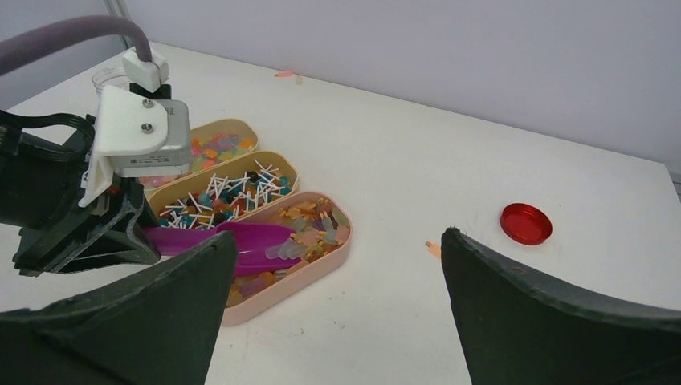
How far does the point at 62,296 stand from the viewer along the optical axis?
0.381 meters

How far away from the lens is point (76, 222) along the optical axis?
21.0 cm

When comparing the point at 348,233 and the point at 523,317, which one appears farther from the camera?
the point at 348,233

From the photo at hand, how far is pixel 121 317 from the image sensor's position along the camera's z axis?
0.229 ft

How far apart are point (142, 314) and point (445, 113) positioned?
2.137ft

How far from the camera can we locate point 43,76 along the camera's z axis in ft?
2.270

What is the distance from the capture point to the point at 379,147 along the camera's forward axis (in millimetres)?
578

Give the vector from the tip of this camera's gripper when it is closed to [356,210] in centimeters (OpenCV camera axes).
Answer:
(2.3, 0.3, 33.1)

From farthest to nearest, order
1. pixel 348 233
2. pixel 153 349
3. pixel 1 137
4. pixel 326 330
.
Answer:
pixel 348 233 > pixel 326 330 > pixel 1 137 > pixel 153 349

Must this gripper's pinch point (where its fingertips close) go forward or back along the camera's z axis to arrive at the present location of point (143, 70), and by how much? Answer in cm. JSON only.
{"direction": "forward", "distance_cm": 4.1}

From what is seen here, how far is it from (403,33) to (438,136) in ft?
0.620

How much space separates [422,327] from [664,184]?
473 millimetres

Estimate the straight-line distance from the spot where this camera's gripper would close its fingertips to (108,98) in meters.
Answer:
0.153

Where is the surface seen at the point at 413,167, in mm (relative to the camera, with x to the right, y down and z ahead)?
(114, -45, 547)

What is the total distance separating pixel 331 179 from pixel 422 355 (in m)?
0.273

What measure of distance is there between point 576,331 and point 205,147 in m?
0.533

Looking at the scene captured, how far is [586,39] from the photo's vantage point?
500 mm

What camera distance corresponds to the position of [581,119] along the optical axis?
0.576 m

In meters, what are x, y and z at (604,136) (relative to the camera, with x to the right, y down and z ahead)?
(0.445, -0.099, 0.580)

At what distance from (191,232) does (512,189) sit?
1.457ft

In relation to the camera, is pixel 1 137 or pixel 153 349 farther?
pixel 1 137

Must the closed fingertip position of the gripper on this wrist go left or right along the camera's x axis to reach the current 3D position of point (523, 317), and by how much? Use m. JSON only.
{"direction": "right", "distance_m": 0.045}

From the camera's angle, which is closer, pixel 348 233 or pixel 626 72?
pixel 348 233

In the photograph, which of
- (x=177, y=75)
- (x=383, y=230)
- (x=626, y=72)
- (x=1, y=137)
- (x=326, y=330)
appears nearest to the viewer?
(x=1, y=137)

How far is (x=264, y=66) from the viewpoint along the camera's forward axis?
2.492 ft

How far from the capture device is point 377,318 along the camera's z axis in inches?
14.75

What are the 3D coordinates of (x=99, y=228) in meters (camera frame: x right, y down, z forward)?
(-0.158, 0.021, 0.225)
